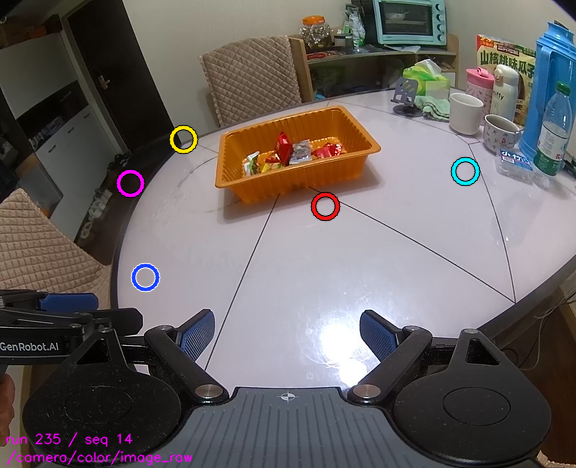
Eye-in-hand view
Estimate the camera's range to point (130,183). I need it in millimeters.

Around 2299 millimetres

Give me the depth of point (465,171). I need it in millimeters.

Around 424 millimetres

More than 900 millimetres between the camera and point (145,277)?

No

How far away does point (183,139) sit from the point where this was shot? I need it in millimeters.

Around 1500 millimetres

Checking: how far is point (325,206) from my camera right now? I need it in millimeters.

Around 434 millimetres

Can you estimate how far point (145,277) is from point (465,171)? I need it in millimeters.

Around 623 millimetres

